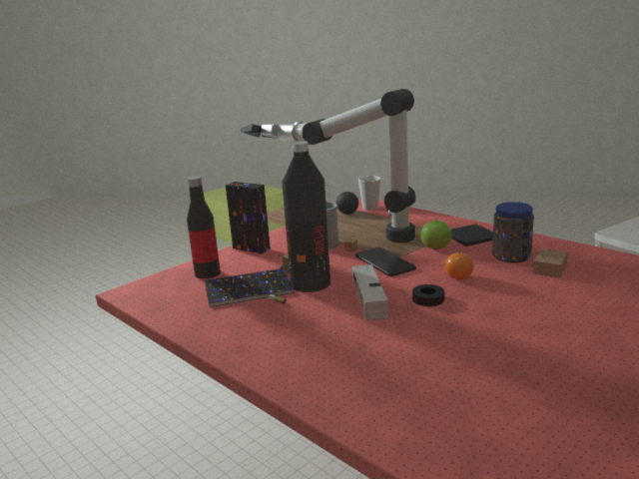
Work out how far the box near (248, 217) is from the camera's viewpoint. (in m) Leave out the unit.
1.48
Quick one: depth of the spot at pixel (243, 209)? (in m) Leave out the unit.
1.48
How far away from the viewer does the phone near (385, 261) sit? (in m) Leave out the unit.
1.38
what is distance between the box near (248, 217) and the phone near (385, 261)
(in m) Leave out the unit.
0.36
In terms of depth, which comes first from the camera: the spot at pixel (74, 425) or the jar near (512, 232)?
jar near (512, 232)
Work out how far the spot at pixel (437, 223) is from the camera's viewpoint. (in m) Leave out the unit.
1.43
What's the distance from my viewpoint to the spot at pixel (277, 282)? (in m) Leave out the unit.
1.30
